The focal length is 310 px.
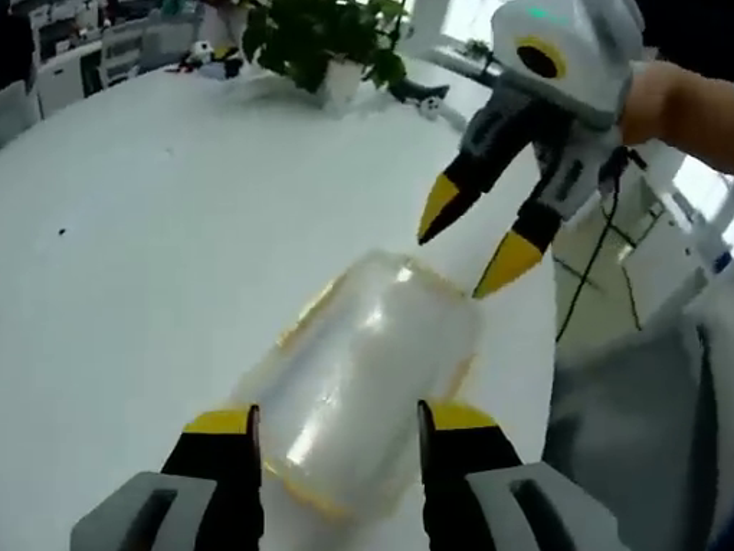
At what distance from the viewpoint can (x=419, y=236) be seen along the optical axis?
0.211 meters

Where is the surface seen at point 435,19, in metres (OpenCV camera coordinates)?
(1.222, -4.066, 3.531)

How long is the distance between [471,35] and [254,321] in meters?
5.349

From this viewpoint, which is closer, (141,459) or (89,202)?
(141,459)

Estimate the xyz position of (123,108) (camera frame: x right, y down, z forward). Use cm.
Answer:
(-54.5, -37.7, 44.5)

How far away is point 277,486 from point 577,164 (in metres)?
0.282

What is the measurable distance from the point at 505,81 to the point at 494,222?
1.023 ft

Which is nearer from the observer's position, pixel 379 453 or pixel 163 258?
pixel 379 453

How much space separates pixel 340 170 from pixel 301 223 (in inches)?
5.34

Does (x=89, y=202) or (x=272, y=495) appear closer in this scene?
(x=272, y=495)

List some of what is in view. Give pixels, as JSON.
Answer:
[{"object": "clear container", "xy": [369, 377]}]

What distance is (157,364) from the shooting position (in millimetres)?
199

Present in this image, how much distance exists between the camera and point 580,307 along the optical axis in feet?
5.396

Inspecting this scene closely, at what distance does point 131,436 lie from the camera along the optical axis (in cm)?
15.6

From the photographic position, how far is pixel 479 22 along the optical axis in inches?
130.73

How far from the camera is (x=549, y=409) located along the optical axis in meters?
0.264

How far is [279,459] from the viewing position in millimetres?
186

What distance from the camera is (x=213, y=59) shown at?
0.642 meters
